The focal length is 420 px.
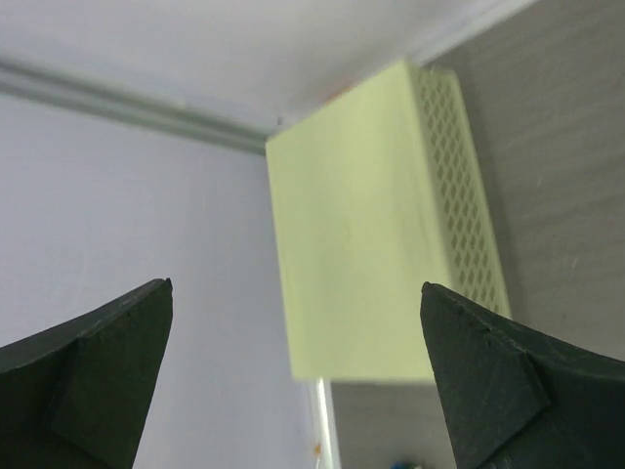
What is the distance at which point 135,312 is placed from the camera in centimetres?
11.3

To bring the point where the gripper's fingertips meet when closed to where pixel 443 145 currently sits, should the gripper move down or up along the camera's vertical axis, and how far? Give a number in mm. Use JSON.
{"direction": "up", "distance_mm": 97}

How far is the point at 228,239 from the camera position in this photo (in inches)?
21.51

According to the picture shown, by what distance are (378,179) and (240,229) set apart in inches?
9.96

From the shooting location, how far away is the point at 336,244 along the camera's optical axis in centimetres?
39.6

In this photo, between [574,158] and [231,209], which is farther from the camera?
[231,209]

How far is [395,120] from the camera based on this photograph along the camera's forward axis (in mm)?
356

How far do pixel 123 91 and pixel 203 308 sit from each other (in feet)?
0.85

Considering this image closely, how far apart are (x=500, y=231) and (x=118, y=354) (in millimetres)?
346

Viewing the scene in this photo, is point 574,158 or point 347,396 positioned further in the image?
point 347,396

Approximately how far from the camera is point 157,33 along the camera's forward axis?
0.39m

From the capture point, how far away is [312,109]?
578mm

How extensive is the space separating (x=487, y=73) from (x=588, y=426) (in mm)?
387

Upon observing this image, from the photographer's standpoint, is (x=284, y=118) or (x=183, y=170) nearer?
(x=183, y=170)

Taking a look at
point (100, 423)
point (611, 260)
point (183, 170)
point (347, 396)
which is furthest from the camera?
point (183, 170)

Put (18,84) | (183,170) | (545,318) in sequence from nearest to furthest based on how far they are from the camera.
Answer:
(545,318)
(18,84)
(183,170)

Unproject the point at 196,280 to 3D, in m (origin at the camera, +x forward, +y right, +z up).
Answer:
(0.502, -0.139, -0.056)

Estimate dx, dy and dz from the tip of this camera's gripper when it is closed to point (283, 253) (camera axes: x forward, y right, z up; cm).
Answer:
(29.5, -2.4, -0.1)

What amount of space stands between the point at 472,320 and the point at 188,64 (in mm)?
434

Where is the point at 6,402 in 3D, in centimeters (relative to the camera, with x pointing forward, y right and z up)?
(6.4, -4.8, -2.6)

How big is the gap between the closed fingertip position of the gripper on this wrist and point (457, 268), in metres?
0.22

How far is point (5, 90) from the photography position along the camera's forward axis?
0.39m

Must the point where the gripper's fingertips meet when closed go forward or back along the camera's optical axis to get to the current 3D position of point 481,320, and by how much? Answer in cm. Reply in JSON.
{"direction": "back", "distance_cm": 4.8}

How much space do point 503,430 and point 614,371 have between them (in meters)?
0.03

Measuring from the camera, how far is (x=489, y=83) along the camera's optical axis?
15.19 inches

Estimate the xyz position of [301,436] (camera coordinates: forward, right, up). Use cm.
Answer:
(57.0, -1.6, -27.5)

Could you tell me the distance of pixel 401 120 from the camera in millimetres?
352
